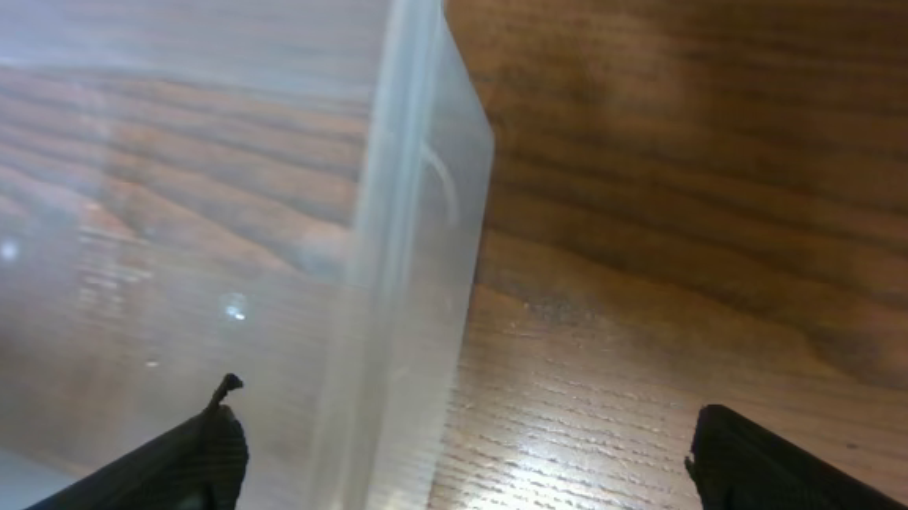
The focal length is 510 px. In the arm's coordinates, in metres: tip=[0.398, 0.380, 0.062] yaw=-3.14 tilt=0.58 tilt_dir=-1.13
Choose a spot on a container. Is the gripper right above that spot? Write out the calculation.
Container: pixel (228, 139)
Spot straight below the gripper: (523, 393)
Error right in the picture ≈ -0.112 m
Error up in the picture ≈ 0.090 m
Picture right, in the arm's axes = (cos(yaw), sin(yaw)) = (cos(-3.14), sin(-3.14)) = (-1.000, -0.002)
Picture up, in the arm's axes = (-sin(yaw), cos(yaw)) = (0.002, -1.000)
Move = error right × picture right + error up × picture up = -0.112 × (-1.000, -0.002) + 0.090 × (0.002, -1.000) = (0.112, -0.090) m
New position = tip + move = (0.398, 0.380) + (0.112, -0.090) = (0.510, 0.290) m
Distance to move = √(0.112² + (-0.090)²) = 0.144 m
Lined up (within 0.02 m)? 0.144 ≥ 0.02, so no
